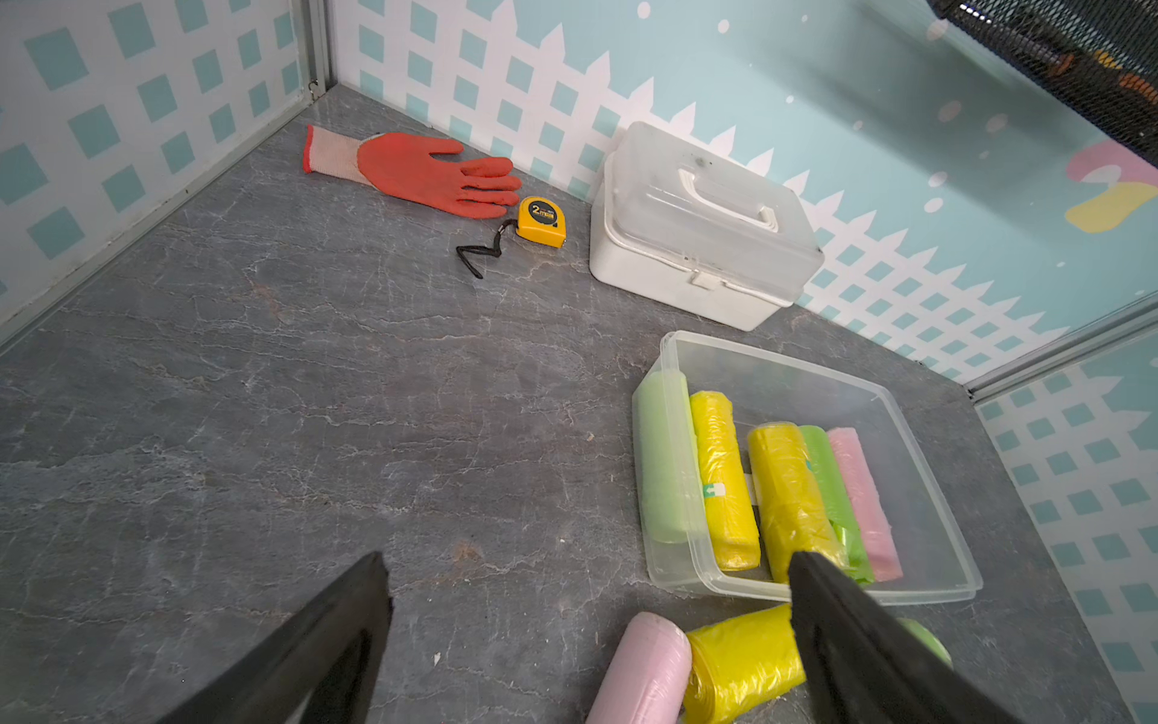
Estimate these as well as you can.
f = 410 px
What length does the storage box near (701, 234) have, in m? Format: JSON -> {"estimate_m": 0.269}
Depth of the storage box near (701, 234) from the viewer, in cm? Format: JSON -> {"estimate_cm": 43.8}
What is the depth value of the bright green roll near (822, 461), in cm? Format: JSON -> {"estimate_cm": 41.9}
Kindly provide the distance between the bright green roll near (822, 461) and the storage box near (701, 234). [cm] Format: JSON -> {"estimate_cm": 25.5}
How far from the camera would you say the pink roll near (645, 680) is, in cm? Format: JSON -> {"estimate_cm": 25.4}
